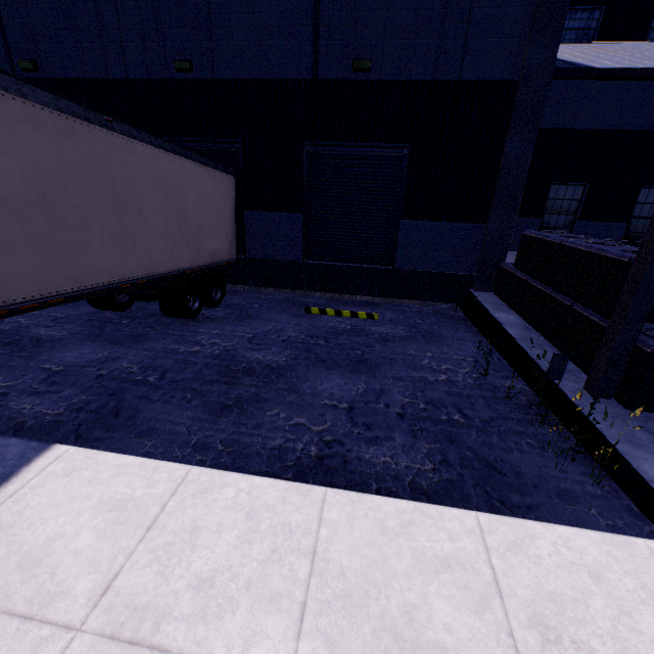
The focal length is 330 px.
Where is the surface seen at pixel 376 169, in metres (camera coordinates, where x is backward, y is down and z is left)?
(-9.70, -4.68, -1.47)

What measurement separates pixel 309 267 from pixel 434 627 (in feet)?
32.1

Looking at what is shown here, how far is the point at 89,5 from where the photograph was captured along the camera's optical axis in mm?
9109

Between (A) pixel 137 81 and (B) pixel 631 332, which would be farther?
(A) pixel 137 81

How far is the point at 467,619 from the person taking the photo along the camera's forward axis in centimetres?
201

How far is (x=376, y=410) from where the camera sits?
4.99 meters

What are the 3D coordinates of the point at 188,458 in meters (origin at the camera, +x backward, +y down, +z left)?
(-3.81, 1.53, 1.61)

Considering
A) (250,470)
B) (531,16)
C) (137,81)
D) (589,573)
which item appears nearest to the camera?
(589,573)

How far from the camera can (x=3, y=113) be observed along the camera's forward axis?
3.89 metres

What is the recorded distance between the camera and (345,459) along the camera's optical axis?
155 inches

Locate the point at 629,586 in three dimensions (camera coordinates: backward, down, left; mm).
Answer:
(-2232, 1768, -2068)

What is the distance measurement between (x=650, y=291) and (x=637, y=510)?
2.65 metres

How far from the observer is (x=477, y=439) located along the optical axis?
4.44 m

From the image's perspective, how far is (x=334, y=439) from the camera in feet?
14.0

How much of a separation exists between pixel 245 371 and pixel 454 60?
30.4ft

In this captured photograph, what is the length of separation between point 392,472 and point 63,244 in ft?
18.2

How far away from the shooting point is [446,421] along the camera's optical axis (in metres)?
4.81

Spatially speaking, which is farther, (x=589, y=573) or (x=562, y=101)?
(x=562, y=101)

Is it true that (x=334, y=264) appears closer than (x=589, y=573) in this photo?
No

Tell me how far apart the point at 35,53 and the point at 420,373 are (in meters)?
14.3

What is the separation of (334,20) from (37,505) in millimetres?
11232

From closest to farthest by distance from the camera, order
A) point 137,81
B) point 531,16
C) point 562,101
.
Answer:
point 531,16
point 137,81
point 562,101

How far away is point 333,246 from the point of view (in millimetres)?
10734
